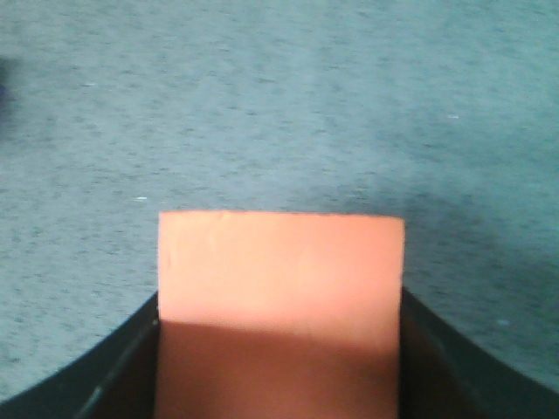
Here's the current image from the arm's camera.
Query: Depth-wise, point (87,95) or point (431,75): which comes first?
Result: point (431,75)
Query: Depth-wise, point (141,312) or point (458,76): which comes first?
Result: point (141,312)
Query: If I drew a straight line from point (138,115) to point (87,95), how long would it be?
Result: 44 mm
Query: what is distance of point (102,179) to the camera
Result: 290 mm
Query: For the log: distance between point (458,76) and point (247,160)?
Result: 137 mm
Query: Roughly how far is point (431,75) from point (102,179) in the actual scene?
Result: 221 mm
Query: Where along the depth axis is point (138,115), counting from the camera?
Result: 296 mm
Query: depth from camera for point (247,160)
Result: 274 mm
